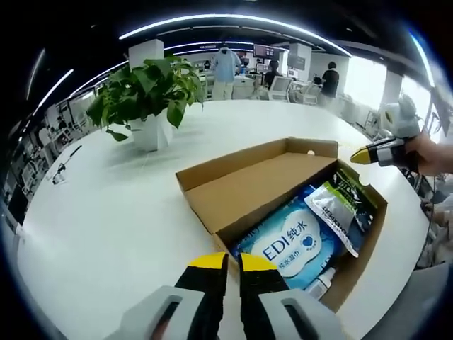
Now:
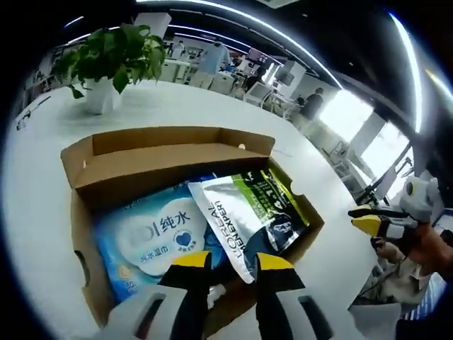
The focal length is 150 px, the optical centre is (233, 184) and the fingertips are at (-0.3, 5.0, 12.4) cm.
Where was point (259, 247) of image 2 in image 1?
[356, 232]
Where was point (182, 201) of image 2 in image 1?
[297, 214]
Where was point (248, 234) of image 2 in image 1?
[347, 225]
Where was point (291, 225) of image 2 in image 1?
[367, 211]
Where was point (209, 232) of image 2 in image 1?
[321, 231]
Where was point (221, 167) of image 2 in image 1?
[314, 178]
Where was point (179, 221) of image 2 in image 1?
[300, 229]
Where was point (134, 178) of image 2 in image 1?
[263, 207]
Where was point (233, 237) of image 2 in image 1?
[340, 229]
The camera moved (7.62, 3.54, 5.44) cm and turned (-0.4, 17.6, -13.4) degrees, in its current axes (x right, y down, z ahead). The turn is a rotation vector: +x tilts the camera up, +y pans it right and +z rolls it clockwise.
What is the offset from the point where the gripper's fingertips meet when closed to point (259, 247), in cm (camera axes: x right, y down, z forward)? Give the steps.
Same point in image 1: (356, 232)
Lens distortion: too large to triangulate
Depth by eye ≈ 15.1 cm
Right of the camera ≈ 2.8 cm
Down from the camera ≈ 6.9 cm
From the fingertips = (right, down, depth) − fingertips = (2.8, 6.9, 15.1) − (-0.3, 5.0, 12.4) = (3.1, 1.9, 2.7) cm
Would closing now pinch that exact spot? no
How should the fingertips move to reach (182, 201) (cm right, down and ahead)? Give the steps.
Same point in image 1: (297, 214)
Lens distortion: too large to triangulate
Depth by eye ≈ 16.7 cm
Right of the camera ≈ -6.0 cm
Down from the camera ≈ 2.0 cm
From the fingertips = (right, down, depth) − fingertips = (-6.0, 2.0, 16.7) − (-0.3, 5.0, 12.4) = (-5.7, -3.0, 4.3) cm
Would closing now pinch that exact spot? no
